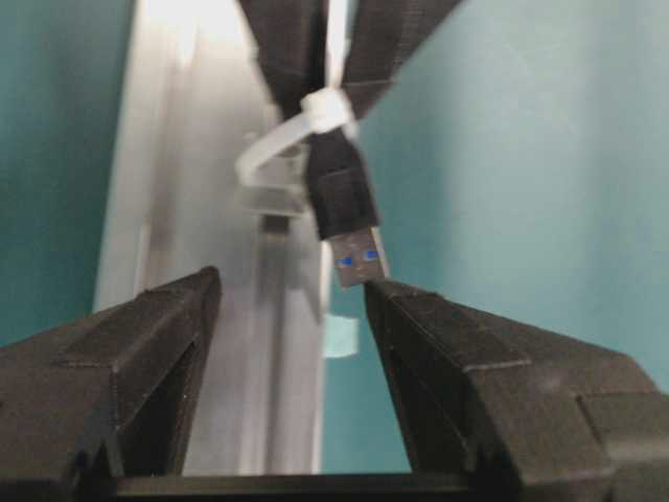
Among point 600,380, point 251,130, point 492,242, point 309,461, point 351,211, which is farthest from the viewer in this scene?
point 492,242

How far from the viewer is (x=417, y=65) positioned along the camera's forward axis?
225mm

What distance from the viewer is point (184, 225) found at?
0.177m

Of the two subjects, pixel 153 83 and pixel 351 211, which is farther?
pixel 153 83

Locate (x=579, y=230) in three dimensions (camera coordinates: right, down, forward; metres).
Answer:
(0.082, -0.005, 0.212)

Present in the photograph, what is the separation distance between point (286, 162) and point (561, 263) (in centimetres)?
9.7

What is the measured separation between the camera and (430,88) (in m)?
0.223

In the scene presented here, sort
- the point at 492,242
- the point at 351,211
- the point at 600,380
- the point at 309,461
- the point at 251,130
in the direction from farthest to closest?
the point at 492,242 → the point at 251,130 → the point at 309,461 → the point at 351,211 → the point at 600,380

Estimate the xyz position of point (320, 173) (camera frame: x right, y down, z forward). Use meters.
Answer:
(0.000, -0.015, 0.138)

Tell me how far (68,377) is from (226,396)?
86mm

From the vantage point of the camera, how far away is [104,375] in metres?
0.084

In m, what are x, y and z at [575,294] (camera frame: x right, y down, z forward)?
(0.078, 0.015, 0.206)

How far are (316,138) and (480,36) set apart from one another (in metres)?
0.121

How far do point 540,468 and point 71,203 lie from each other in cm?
17.0

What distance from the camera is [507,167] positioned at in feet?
0.711

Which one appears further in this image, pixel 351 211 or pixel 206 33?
pixel 206 33

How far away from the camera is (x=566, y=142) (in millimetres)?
221

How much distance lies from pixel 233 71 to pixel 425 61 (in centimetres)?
7.1

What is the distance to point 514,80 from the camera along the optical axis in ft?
0.743

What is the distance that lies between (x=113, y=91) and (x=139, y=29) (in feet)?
0.097

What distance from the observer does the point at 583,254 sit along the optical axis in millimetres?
210

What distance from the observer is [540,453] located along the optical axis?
70mm

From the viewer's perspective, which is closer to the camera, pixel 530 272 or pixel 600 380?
pixel 600 380
